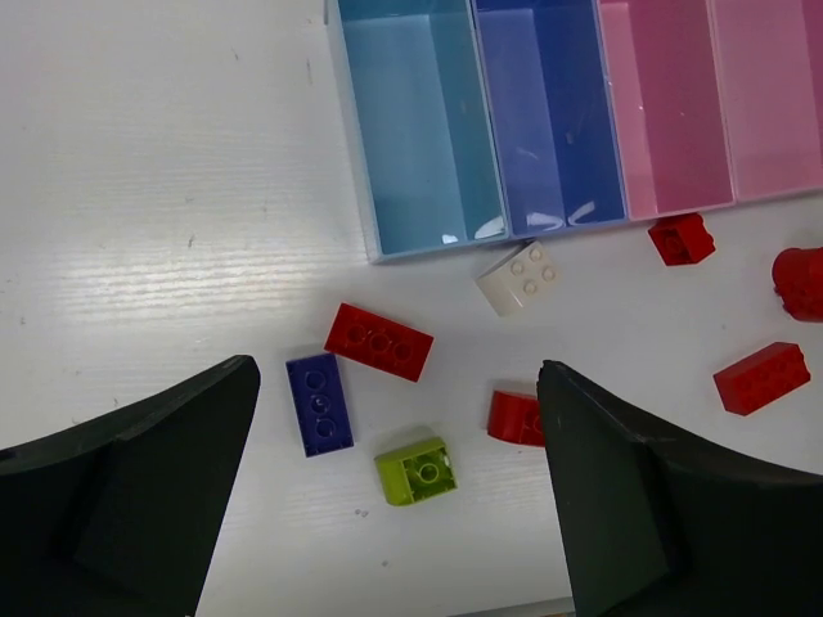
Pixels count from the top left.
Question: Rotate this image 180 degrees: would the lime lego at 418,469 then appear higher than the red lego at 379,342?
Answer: yes

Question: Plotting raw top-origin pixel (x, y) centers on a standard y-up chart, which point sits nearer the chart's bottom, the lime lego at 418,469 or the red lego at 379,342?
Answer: the red lego

